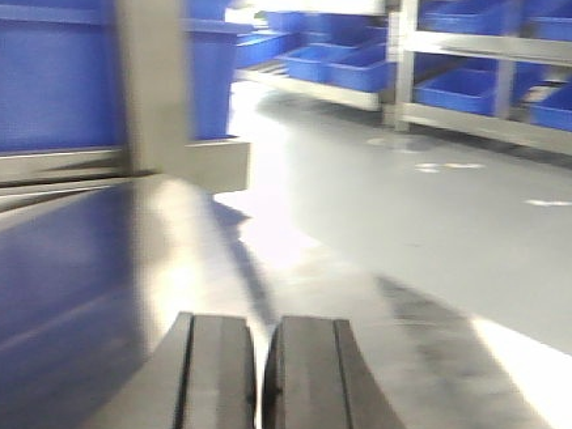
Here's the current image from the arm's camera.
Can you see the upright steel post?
yes
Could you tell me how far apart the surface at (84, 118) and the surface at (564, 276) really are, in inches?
around 68.4 in
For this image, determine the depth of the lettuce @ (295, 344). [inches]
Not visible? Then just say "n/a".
n/a
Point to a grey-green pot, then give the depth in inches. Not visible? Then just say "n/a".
n/a
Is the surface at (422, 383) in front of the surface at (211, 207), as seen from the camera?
yes
